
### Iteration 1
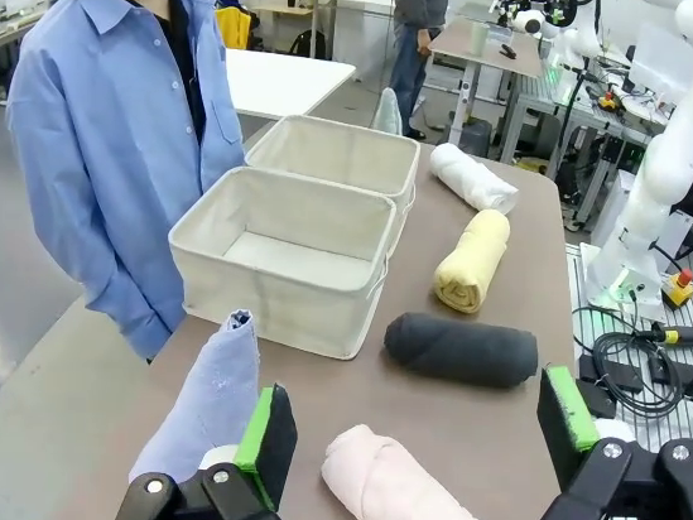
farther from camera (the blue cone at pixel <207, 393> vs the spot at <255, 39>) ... spot at <255, 39>
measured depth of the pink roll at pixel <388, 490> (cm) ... 42.3
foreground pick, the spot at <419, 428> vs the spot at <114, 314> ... spot at <419, 428>
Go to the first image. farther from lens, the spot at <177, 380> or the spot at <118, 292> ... spot at <118, 292>
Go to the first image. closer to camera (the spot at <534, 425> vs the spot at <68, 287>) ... spot at <534, 425>

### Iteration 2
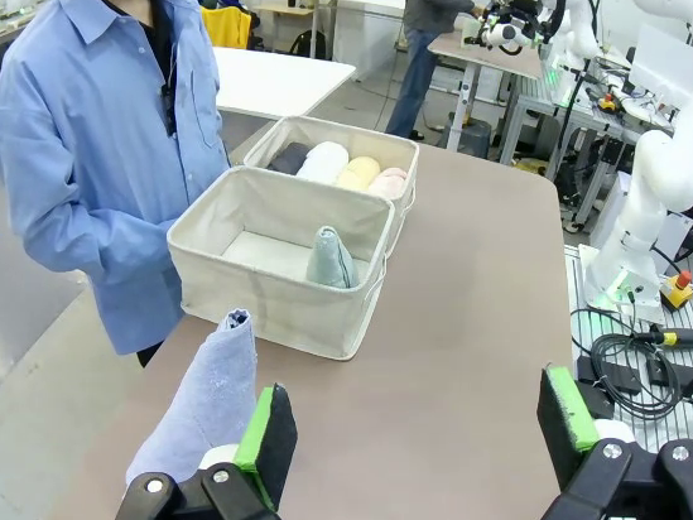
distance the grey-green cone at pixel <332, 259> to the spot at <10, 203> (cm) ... 49.3
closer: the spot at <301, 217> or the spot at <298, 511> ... spot at <298, 511>
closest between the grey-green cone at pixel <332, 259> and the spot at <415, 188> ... grey-green cone at pixel <332, 259>
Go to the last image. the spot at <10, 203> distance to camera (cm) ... 55.0
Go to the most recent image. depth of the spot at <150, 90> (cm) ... 64.7
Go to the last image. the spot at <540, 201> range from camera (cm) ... 101.7
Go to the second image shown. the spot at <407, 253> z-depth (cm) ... 82.3
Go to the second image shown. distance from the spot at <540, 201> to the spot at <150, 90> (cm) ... 86.9
